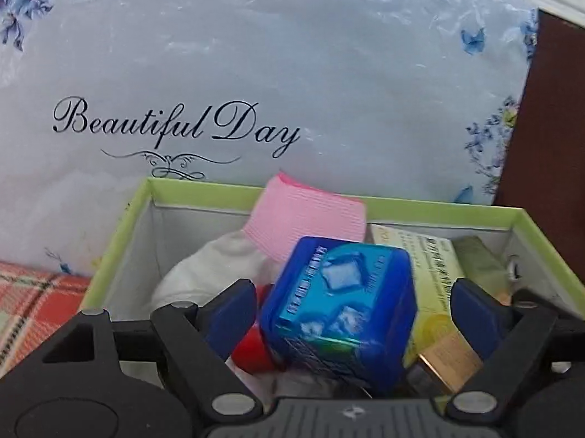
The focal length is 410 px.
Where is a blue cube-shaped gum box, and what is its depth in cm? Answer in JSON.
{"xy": [338, 313], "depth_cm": 16.0}
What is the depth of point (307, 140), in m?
0.261
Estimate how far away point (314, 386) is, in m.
0.170
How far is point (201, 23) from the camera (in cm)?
21.7
